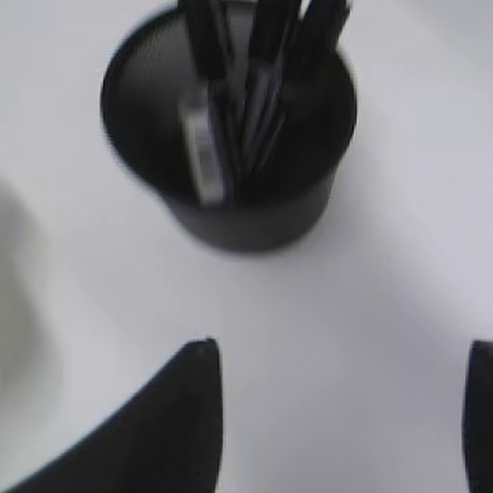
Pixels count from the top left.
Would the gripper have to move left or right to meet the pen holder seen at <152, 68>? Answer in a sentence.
With respect to the fingers, the pen holder seen at <152, 68> is located on the left.

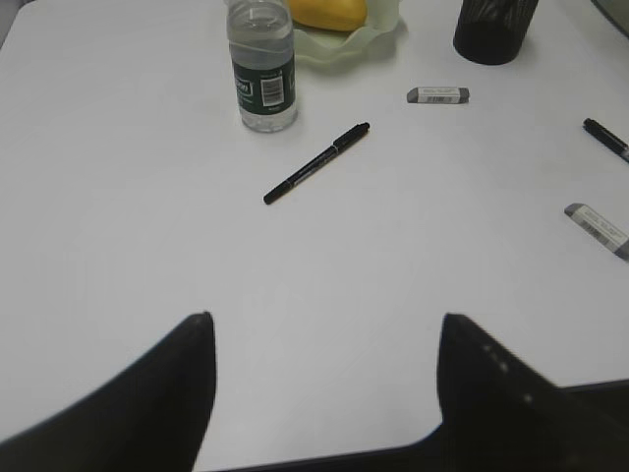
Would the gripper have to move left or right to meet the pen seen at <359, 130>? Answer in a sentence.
With respect to the fingers, the pen seen at <359, 130> is located on the right.

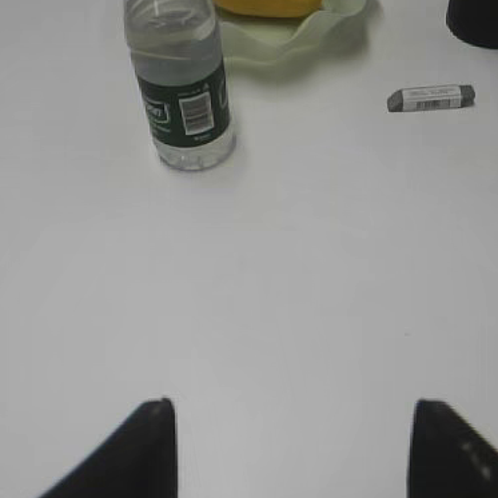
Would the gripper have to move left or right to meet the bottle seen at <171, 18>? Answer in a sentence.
With respect to the fingers, the bottle seen at <171, 18> is located on the left.

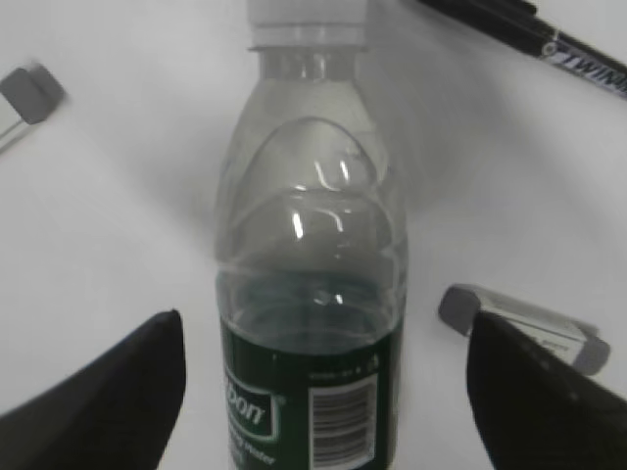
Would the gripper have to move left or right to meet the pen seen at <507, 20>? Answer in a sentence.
With respect to the fingers, the pen seen at <507, 20> is located on the right.

